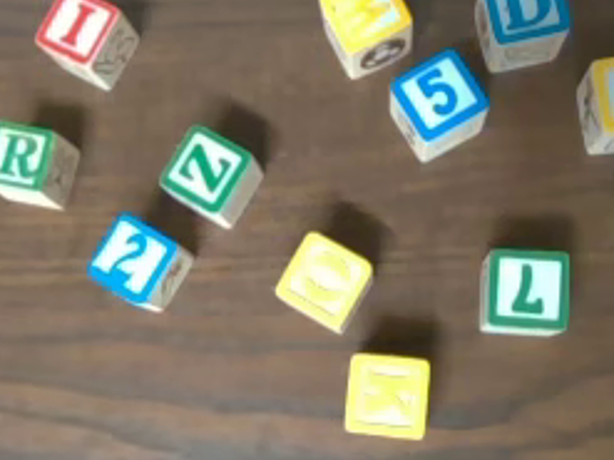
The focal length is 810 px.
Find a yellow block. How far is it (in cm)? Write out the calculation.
Pixel: (389, 381)
Endpoints: (383, 436), (391, 357)
Span in pixels = sqrt((391 - 383)^2 + (436 - 357)^2) = 79 px
Physical span ≈ 3.0 cm
Distance = focal length * physical span / span in pixels = 810 * 3.0 / 79 = 30.8 cm
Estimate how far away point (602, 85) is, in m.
0.314
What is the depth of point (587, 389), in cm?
32.9
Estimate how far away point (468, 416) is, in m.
0.334
